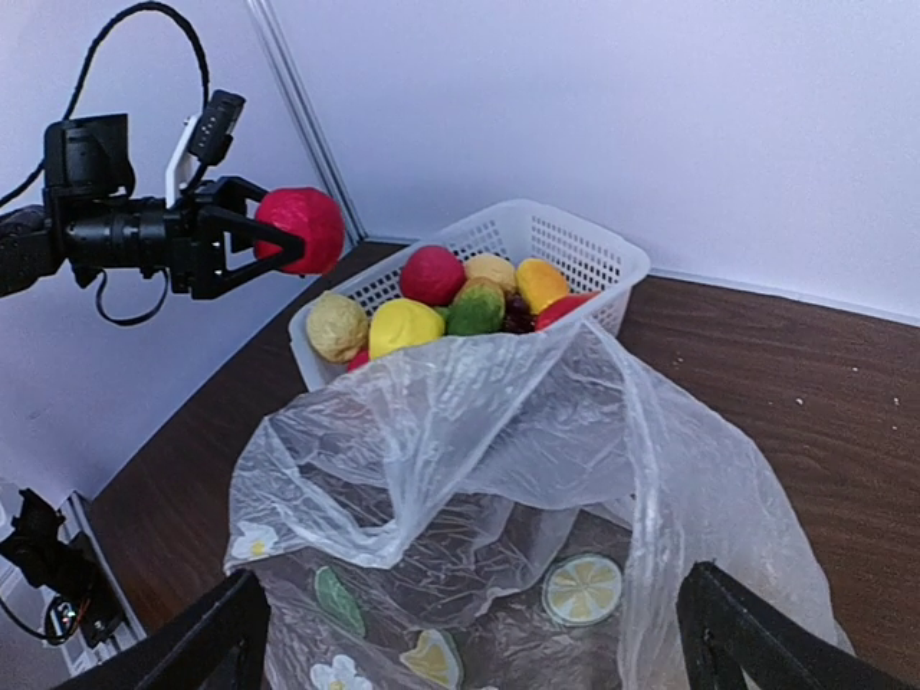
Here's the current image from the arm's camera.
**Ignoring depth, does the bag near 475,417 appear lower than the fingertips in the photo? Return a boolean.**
false

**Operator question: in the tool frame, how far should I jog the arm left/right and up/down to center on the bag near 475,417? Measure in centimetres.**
0.1 right and 2.0 down

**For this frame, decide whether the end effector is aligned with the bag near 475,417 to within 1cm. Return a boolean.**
false

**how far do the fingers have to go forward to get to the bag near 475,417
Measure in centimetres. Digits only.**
10.6

